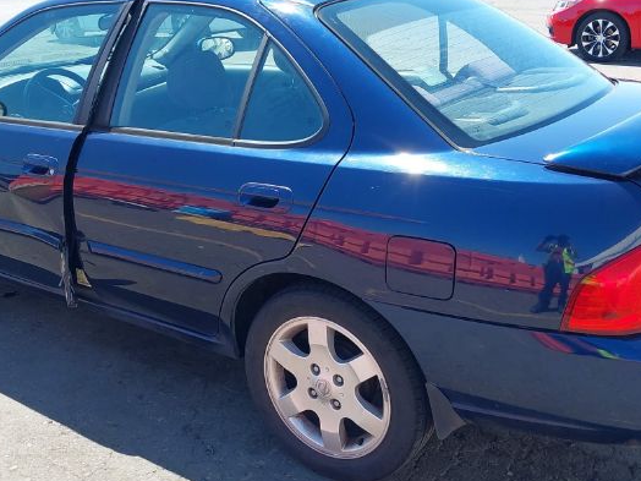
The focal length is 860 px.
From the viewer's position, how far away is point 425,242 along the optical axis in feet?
8.35

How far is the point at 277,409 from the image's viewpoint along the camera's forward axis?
3.10 meters

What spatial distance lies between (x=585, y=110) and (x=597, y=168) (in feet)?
2.57

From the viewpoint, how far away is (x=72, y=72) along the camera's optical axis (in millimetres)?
3833

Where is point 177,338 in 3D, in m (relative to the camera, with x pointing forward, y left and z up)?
(3.36, 0.56, -0.38)

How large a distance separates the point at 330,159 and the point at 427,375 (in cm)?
74

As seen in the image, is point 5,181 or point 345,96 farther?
point 5,181

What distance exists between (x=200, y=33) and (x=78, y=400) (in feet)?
5.25

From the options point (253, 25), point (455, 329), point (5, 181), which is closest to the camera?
point (455, 329)

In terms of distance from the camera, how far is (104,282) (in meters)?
3.48

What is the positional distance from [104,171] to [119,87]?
14.2 inches

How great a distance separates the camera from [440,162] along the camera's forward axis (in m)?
2.61

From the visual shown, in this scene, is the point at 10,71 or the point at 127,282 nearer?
the point at 127,282

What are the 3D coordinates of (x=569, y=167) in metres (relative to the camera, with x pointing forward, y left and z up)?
(2.47, -0.71, 0.21)

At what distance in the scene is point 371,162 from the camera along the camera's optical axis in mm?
2686

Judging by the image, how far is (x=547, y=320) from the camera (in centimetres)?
243

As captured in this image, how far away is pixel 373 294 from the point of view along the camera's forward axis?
265 cm

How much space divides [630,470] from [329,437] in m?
1.06

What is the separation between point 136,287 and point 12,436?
745 mm

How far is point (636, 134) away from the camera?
2.63 m

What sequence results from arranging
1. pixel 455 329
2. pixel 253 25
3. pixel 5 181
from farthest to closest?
1. pixel 5 181
2. pixel 253 25
3. pixel 455 329

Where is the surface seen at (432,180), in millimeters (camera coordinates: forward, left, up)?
(2570, -335, 180)

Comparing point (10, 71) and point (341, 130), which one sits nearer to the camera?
point (341, 130)
